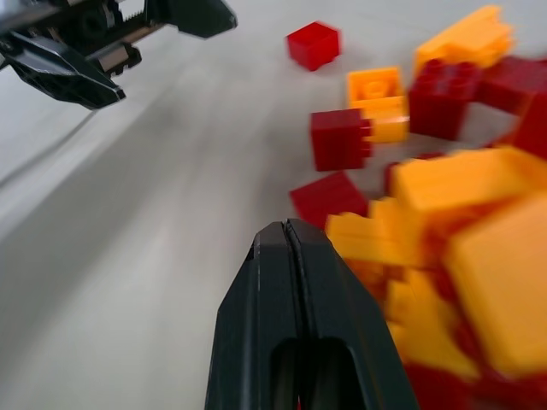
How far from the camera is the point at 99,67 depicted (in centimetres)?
18.6

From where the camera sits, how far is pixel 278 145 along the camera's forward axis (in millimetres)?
210

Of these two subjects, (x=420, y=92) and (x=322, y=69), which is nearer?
(x=420, y=92)

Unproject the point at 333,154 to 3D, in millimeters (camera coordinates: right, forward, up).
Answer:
(34, 178, 27)

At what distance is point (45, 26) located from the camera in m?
0.157

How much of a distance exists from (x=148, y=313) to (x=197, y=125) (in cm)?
13.8

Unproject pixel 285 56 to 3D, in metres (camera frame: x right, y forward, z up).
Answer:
(0.013, 0.275, 0.121)

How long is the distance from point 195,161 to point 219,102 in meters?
0.063

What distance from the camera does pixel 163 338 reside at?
14.8cm

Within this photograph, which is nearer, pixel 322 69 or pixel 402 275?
pixel 402 275

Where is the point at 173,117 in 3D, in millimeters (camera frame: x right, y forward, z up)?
(-72, 257, 67)

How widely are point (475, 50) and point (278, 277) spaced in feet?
0.612

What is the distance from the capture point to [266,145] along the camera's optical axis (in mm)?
212

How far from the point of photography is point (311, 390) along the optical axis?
0.062 metres

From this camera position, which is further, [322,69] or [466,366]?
[322,69]

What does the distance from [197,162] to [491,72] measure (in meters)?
0.177

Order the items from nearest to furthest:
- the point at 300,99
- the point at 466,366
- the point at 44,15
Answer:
1. the point at 466,366
2. the point at 44,15
3. the point at 300,99

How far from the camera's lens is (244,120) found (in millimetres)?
235

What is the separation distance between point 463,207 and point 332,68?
0.585 ft

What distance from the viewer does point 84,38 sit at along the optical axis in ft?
0.583

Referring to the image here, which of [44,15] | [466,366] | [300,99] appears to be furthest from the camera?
[300,99]

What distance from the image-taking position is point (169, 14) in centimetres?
20.6

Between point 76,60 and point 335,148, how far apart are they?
126 mm
